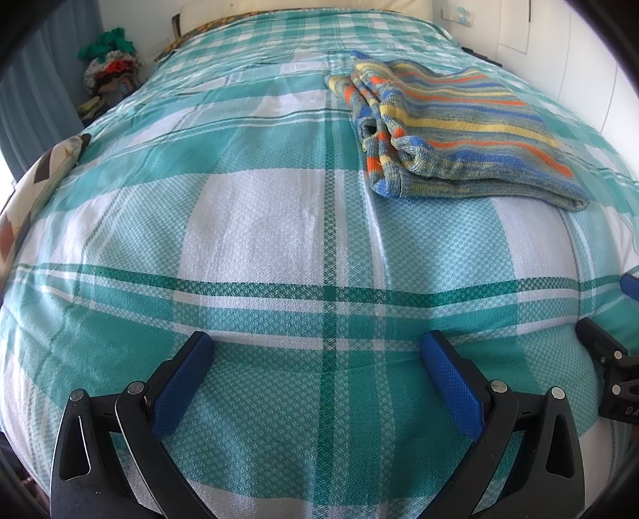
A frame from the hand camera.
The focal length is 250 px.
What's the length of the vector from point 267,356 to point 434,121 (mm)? approximately 181 millimeters
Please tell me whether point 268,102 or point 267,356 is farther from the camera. point 268,102
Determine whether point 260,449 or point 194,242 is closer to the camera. point 260,449
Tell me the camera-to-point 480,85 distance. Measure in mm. approximately 166 millimeters
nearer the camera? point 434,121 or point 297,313 point 297,313
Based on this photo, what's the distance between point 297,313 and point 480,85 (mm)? approximately 289 millimeters
